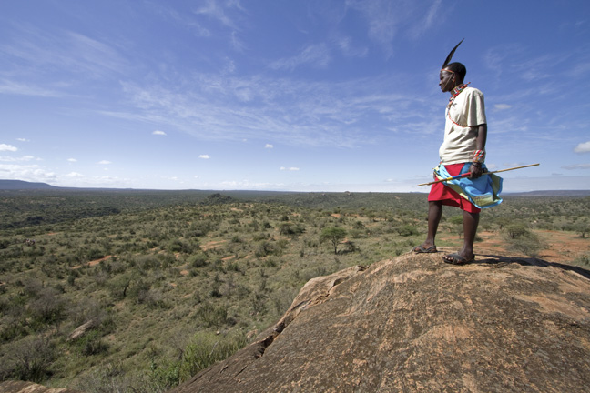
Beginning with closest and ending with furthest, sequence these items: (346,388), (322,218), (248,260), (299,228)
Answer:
1. (346,388)
2. (248,260)
3. (299,228)
4. (322,218)

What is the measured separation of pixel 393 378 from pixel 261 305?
353 inches

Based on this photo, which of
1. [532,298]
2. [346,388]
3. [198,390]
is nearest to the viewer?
[346,388]

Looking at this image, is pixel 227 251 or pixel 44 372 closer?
pixel 44 372

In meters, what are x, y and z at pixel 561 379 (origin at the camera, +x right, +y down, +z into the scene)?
(1.49, 1.02, 1.41)

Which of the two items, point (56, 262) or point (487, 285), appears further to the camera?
point (56, 262)

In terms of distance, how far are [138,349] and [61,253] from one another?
18969mm

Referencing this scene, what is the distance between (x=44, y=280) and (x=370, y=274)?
1977 cm

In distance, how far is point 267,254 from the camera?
1766 cm

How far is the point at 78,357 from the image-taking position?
7.69 meters

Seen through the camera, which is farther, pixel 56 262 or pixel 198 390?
pixel 56 262

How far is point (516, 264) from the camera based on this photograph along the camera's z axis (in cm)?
276

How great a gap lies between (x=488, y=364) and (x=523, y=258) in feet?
7.20

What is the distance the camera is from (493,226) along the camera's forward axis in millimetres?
21203

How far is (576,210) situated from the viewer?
3894cm

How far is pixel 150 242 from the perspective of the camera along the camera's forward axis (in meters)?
22.9

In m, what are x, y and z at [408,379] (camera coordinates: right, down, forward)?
(0.73, 1.18, 1.62)

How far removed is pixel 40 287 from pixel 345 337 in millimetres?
18211

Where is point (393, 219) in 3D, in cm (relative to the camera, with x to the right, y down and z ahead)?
(1125, 264, 2867)

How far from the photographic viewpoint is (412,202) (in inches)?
2704

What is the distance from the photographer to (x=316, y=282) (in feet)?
13.9

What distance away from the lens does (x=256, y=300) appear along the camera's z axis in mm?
10352

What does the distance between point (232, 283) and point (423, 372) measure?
38.9 ft
